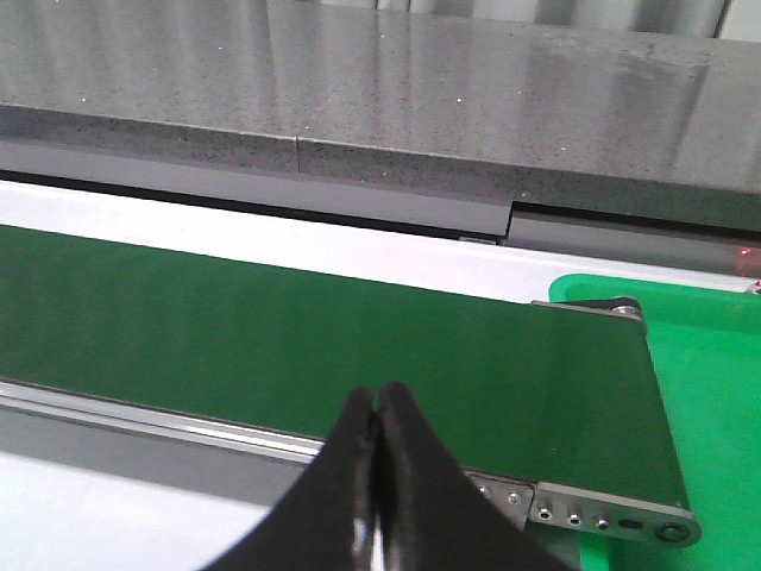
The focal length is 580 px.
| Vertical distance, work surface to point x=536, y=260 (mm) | 0 |
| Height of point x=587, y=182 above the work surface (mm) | 86 |
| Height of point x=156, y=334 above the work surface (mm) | 72 |
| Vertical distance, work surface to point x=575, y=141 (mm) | 95 |
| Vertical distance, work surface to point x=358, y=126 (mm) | 96 |
